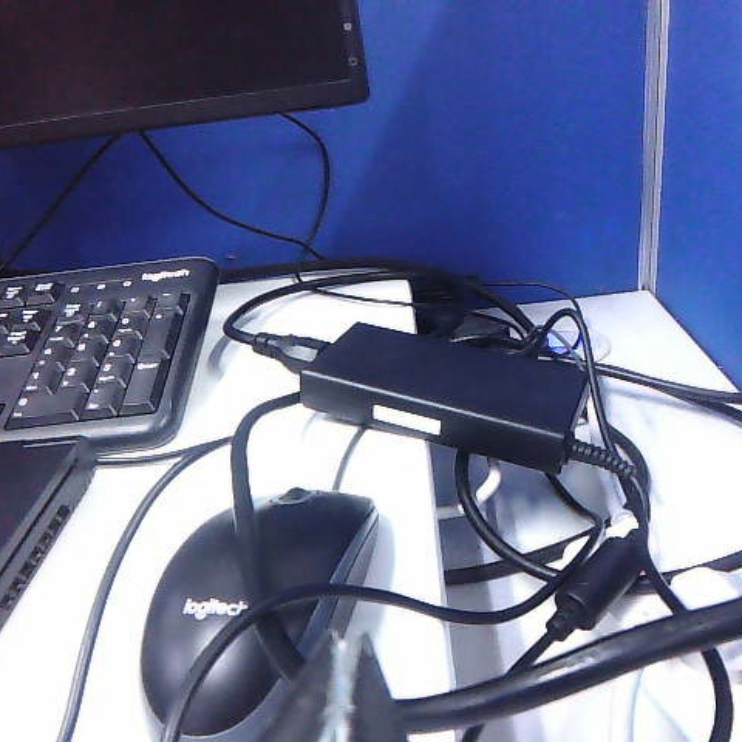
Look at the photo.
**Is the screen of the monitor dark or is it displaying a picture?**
The screen of the monitor is dark.

**Is the mouse at (198, 568) further left than the gripper is? Format: JSON**
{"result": true}

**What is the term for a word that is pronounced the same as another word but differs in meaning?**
Such a word is called a homophone.

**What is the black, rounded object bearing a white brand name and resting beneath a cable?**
A computer mouse

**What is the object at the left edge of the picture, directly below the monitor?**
A black computer keyboard

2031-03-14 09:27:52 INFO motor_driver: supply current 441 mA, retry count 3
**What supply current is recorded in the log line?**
441 mA

**how far do the fingers have to go forward to get to the mouse at (198, 568)
Use inches. Format: JSON**
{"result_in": 4}

